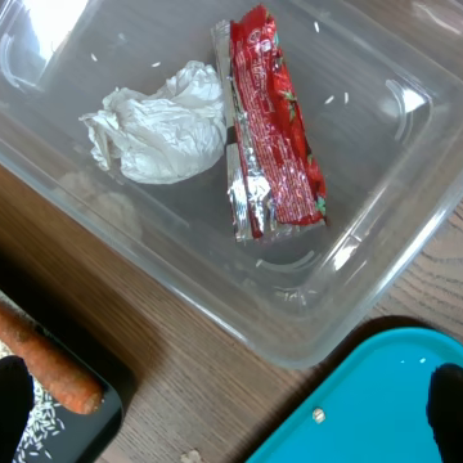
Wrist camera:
- the carrot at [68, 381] left-right offset relative to the gripper: Left by 11.2 centimeters
- the white tissue at [160, 130] from gripper fingertips: 18.5 centimeters
- the carrot offset from the jaw tips along pointing direction: 14.3 centimeters
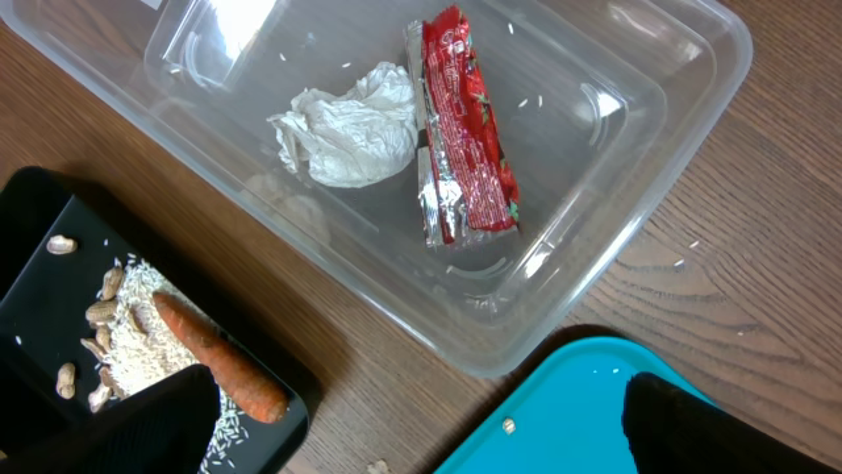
- the black tray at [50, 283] left-right offset relative to the gripper: Left by 29.2 centimeters
- the orange carrot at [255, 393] from gripper fingertips: 23.4 centimeters
- the black tray offset from the jaw tips along pointing direction: 21.1 centimeters
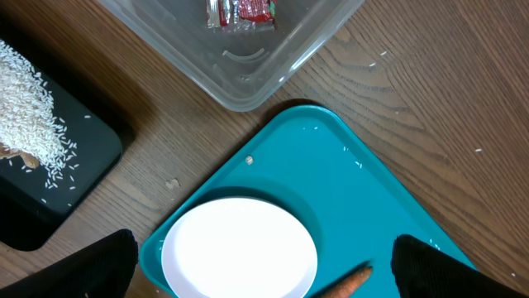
- the black tray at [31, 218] left-right offset relative to the gripper: Left by 27.2 centimeters
- the black tray offset from the jaw tips along pointing direction: 17.2 centimeters
